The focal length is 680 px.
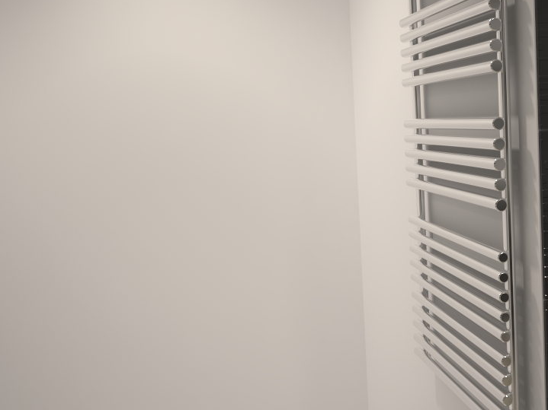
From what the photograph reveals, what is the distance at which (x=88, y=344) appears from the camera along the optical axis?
220 centimetres

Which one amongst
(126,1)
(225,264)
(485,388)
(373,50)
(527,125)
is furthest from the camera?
(225,264)

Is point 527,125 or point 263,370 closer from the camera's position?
point 527,125

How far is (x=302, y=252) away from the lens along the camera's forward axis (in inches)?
89.0

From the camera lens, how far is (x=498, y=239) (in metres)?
1.24

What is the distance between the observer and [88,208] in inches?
84.7

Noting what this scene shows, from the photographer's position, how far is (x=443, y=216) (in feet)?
4.93

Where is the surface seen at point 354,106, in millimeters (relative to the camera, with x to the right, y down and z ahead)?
(268, -326, 2216)

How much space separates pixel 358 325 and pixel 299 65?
0.90m

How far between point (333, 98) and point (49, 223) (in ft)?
3.22

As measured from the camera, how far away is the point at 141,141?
2150 millimetres

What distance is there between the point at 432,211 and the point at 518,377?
49cm

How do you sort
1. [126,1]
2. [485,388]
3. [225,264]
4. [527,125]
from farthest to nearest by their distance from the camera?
[225,264] → [126,1] → [485,388] → [527,125]

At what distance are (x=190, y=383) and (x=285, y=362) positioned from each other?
1.04 ft

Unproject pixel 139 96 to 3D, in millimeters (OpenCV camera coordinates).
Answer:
(-421, -343, 2131)

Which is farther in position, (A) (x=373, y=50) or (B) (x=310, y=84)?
(B) (x=310, y=84)

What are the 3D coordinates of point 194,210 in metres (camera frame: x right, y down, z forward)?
(-0.25, 0.02, 2.20)

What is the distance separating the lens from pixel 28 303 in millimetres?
2165

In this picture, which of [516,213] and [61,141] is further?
[61,141]

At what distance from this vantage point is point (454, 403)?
1.54m

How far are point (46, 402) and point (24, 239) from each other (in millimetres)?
522

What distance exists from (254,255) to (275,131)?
16.2 inches

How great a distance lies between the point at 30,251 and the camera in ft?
7.04
